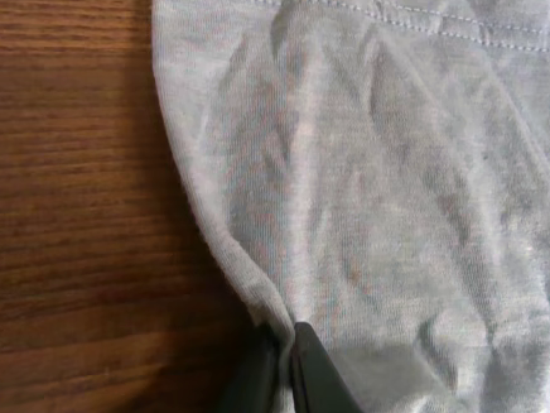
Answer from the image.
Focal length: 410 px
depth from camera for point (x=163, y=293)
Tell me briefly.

The depth is 10.0cm.

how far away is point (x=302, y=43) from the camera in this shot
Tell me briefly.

About 11.8cm.

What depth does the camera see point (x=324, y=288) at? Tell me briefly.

Looks like 10.7cm.

